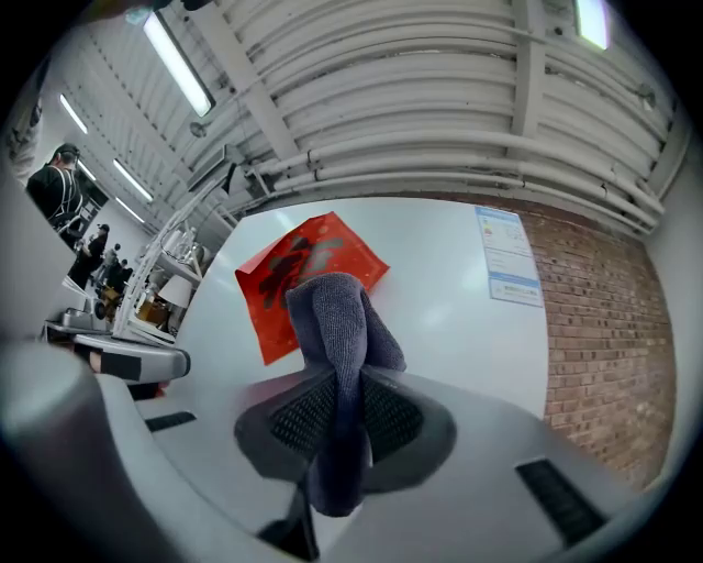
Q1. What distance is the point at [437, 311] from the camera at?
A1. Its depth is about 5.3 inches.

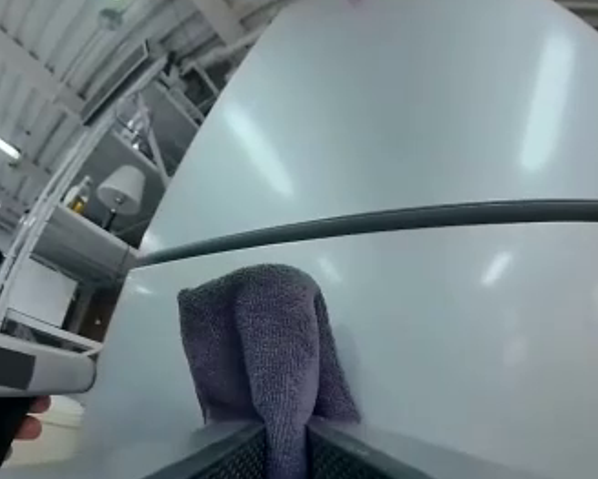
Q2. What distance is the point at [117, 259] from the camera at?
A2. Its depth is about 45.8 inches.

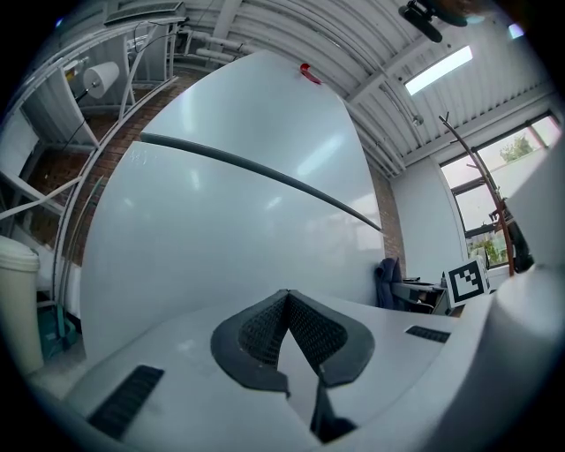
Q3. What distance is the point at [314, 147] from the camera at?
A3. Its depth is about 9.5 inches.

